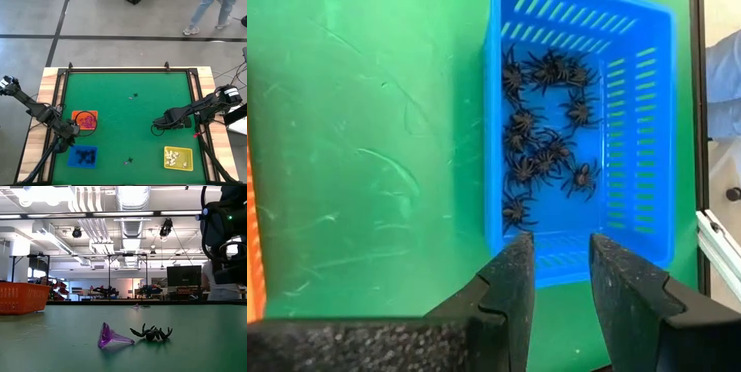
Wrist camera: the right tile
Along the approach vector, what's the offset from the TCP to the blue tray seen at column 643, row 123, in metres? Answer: 0.116 metres.
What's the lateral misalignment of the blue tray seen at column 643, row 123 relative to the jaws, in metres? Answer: Best guess: 0.060 metres to the right.
